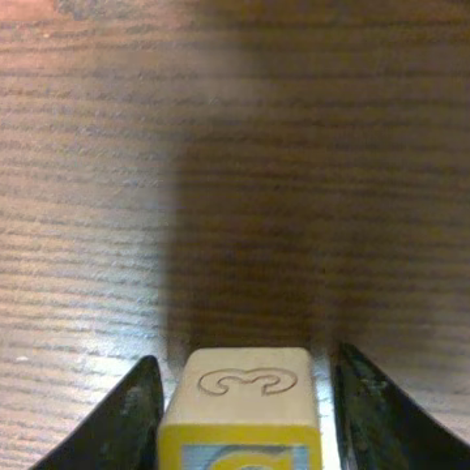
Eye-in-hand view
- distance from fingertips to the cube at pixel <239, 423>: 24mm
